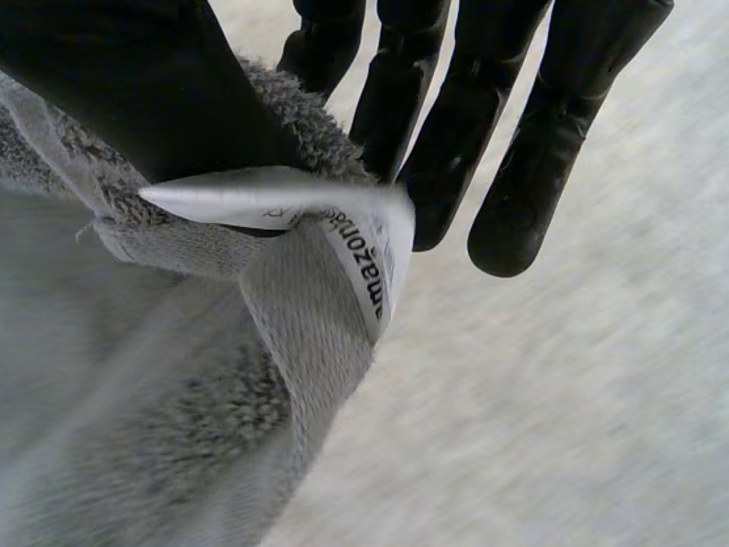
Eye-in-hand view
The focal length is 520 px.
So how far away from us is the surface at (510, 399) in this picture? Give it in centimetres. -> about 56.7 cm
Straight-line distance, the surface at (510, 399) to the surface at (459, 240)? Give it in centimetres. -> about 18.2 cm
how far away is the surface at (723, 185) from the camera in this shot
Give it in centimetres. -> about 57.2 cm
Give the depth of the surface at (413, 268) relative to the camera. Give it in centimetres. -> about 59.6 cm
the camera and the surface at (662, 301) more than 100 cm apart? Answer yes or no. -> no
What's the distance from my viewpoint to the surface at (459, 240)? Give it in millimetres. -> about 594 mm
